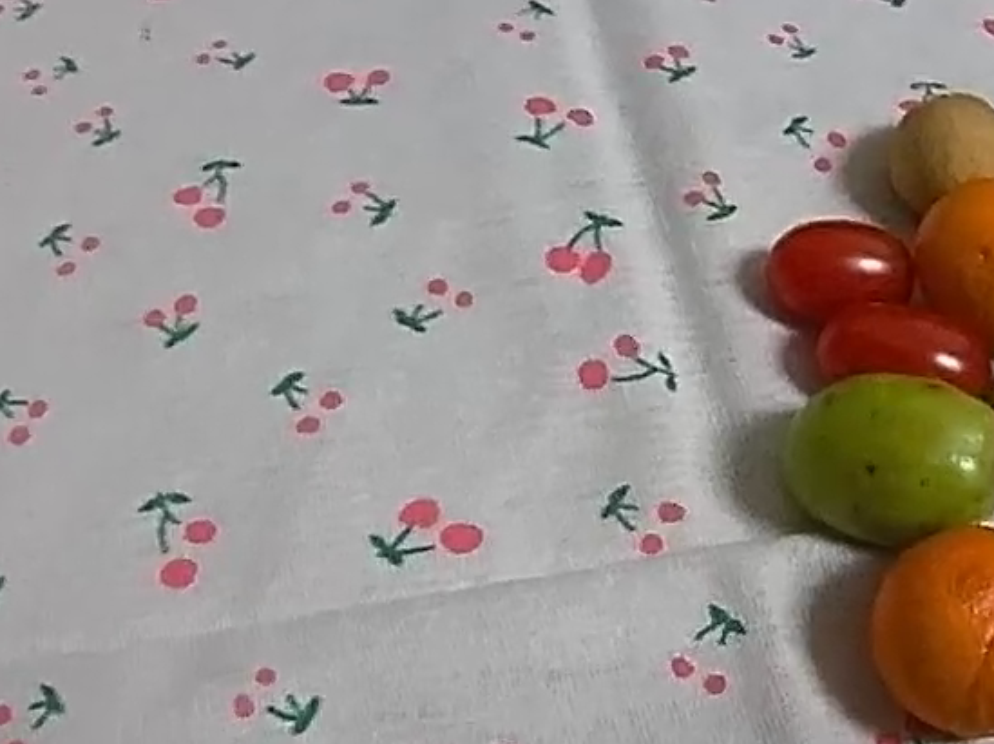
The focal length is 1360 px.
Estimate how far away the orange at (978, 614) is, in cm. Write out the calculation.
Physical span ≈ 3.1 cm
Edge pixels: (978, 525), (978, 735)
Span in the image = 735 − 525 = 210 px
Distance = focal length × physical span ÷ span in the image = 1360 × 3.1 ÷ 210 = 20.1 cm
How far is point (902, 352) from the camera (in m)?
0.226
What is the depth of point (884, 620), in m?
0.198
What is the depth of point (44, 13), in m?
0.291
